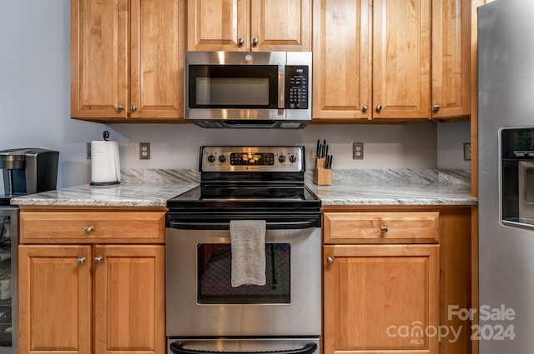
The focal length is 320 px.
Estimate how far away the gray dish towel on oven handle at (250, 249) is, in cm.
140.5
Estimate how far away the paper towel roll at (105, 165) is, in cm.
196.1
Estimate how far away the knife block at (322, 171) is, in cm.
203.1
